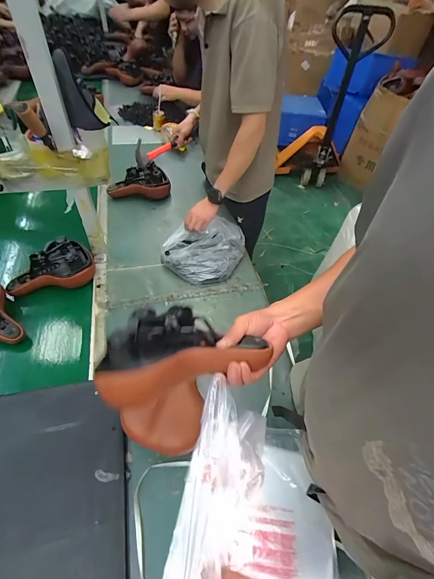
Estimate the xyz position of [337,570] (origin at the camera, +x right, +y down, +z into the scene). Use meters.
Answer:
(0.224, 0.525, 0.556)

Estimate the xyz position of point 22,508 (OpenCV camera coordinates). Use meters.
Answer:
(-0.372, 0.418, 0.569)

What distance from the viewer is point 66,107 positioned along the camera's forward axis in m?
0.70

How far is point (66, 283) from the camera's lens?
92.1 centimetres

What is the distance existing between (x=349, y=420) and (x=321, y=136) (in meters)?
2.55

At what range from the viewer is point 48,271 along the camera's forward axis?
0.94 meters

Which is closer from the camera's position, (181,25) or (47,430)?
(47,430)

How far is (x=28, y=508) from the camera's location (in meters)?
0.57

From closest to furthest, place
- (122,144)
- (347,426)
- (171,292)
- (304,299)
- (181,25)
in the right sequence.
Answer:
(347,426) → (304,299) → (171,292) → (122,144) → (181,25)

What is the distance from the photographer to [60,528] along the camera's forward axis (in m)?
0.56

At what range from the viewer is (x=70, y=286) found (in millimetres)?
931

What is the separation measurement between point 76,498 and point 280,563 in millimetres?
411

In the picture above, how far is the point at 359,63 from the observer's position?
1.94 metres

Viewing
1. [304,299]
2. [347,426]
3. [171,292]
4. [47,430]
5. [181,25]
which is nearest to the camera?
[347,426]

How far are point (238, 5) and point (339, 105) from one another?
5.673 feet

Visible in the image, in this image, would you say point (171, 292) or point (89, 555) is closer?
point (89, 555)

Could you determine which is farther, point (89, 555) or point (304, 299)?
point (89, 555)

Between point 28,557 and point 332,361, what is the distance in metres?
0.65

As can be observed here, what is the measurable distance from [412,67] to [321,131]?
2.193ft

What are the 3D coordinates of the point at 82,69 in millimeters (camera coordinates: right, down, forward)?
(-1020, -1663, 2260)

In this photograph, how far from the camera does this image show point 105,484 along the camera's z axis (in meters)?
0.61

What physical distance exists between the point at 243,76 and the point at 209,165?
338 mm

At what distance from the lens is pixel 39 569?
0.53 metres
